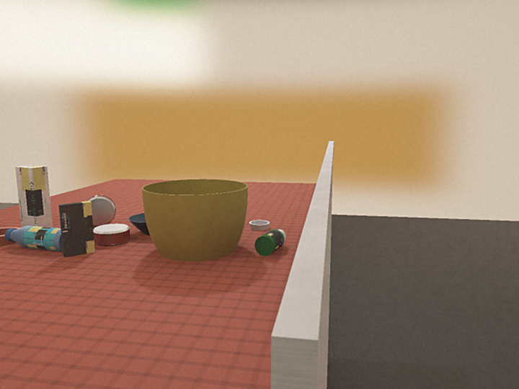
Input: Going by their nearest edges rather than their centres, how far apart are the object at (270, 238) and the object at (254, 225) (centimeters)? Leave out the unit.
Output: 12.8
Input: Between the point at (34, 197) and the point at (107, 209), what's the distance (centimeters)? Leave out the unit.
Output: 18.1
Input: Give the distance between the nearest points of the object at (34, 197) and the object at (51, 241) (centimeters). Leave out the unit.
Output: 9.7
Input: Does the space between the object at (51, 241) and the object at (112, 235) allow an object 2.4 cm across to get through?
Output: Yes
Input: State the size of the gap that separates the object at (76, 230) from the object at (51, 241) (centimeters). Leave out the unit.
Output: 1.5
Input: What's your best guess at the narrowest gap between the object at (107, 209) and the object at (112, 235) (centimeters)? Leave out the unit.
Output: 11.9
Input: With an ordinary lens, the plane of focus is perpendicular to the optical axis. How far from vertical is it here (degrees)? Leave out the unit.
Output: 10
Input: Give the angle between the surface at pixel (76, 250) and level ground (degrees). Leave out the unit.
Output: 90
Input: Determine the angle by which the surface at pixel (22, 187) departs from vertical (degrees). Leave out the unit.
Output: 0
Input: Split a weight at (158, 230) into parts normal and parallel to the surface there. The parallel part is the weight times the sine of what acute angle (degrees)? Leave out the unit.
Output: 78
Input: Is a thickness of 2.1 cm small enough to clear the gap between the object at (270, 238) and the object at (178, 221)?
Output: Yes
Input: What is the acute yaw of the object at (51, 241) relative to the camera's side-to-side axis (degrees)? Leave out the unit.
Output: 17
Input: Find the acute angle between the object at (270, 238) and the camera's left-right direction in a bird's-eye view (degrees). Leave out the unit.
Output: 65
